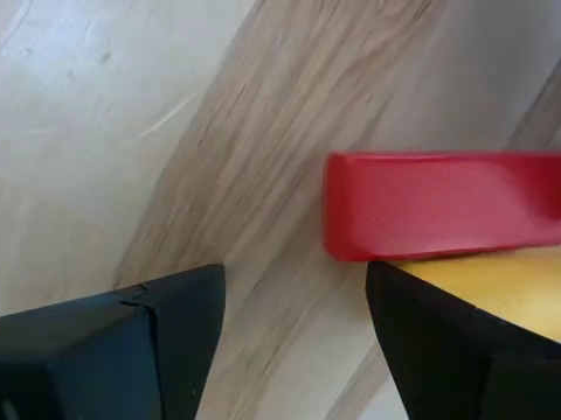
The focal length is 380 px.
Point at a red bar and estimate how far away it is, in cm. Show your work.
Position in the image: (454, 204)
Edge pixels: (456, 153), (456, 252)
Apparent size = 252 − 153 = 99 px
Real size ≈ 2.8 cm
Distance from the camera = focal length × real size ÷ apparent size = 380 × 2.8 ÷ 99 = 10.7 cm
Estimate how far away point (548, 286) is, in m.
0.107
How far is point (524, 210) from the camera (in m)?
0.110
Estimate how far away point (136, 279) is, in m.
0.102
